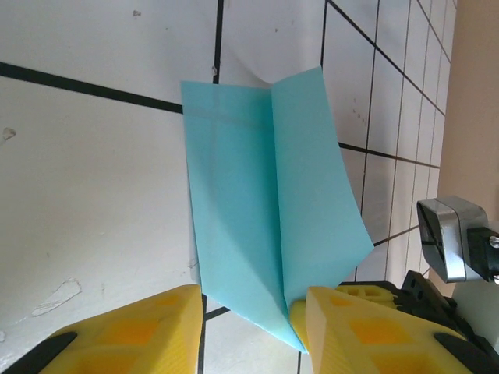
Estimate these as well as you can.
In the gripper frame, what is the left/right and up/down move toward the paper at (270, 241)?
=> Move the gripper 1.2 cm right and 4.2 cm down.
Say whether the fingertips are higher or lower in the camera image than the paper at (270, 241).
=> In the camera image, the fingertips appear lower than the paper at (270, 241).
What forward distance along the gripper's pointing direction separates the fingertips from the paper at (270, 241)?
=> Still 8.8 cm.
